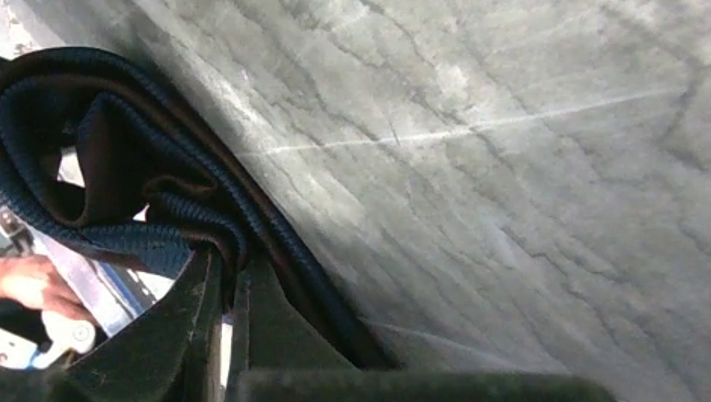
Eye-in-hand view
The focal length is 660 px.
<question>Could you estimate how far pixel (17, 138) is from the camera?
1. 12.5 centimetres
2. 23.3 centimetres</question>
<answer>1</answer>
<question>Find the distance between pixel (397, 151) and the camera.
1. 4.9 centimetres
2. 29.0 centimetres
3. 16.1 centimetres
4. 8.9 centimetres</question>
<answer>4</answer>
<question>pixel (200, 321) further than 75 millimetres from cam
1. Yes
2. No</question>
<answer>1</answer>
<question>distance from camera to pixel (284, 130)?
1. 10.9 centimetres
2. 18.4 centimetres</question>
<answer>1</answer>
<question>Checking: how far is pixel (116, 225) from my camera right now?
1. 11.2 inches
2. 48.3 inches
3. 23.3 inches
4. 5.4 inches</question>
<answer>4</answer>
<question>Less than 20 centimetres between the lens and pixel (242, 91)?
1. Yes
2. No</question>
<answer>1</answer>
